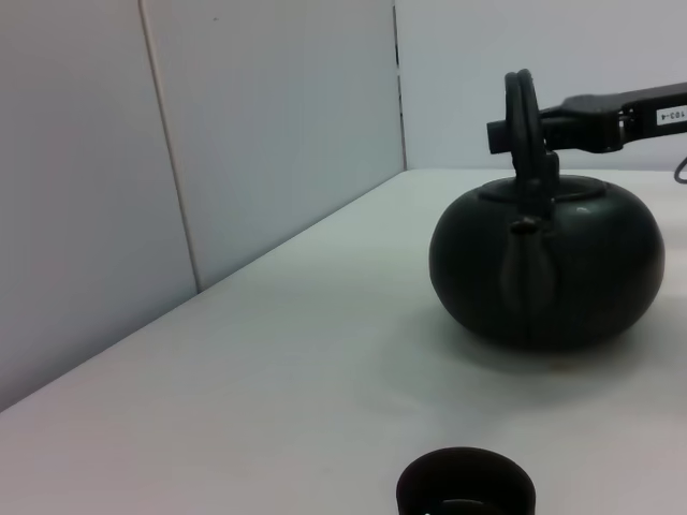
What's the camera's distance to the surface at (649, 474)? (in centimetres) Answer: 28.4cm
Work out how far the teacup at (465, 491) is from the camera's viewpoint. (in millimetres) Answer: 269mm
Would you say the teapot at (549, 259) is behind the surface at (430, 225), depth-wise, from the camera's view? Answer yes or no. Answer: no
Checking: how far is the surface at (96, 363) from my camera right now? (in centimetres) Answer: 44.8cm
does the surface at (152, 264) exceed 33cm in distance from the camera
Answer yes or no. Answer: yes
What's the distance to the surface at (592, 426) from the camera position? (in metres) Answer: 0.320m
